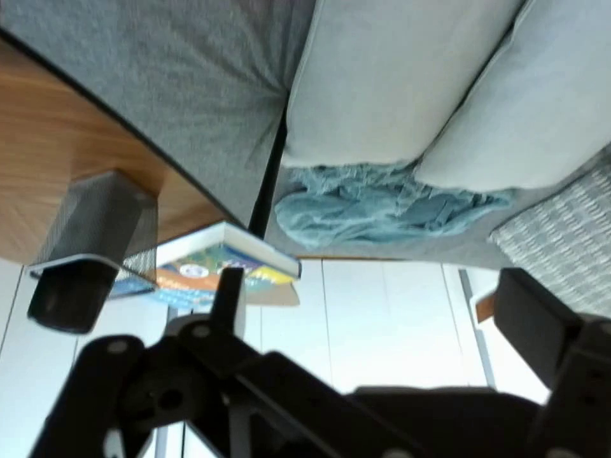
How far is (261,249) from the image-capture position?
1.961 feet

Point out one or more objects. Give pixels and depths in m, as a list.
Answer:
- teal cloth (388,203): 1.280 m

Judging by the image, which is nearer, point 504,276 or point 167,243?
point 504,276

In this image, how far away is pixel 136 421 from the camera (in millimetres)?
106

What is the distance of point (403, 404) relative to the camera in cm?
9.3

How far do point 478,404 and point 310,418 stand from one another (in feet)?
0.117

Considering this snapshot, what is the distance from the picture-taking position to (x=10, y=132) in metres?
0.406

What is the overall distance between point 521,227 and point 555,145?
0.719 m

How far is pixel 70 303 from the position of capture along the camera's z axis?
1.388 ft

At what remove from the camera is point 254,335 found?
265.8 cm

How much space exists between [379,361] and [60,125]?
2.457m

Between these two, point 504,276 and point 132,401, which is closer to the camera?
point 132,401

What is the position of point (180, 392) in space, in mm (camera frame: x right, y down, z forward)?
(-31, 40, 113)

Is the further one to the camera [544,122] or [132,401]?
[544,122]

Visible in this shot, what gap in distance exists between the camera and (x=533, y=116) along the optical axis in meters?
0.830

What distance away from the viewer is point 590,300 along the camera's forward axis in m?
1.550

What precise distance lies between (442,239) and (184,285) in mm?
1184

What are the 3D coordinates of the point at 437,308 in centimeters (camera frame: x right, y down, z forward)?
(79.0, 47.7, 284.1)
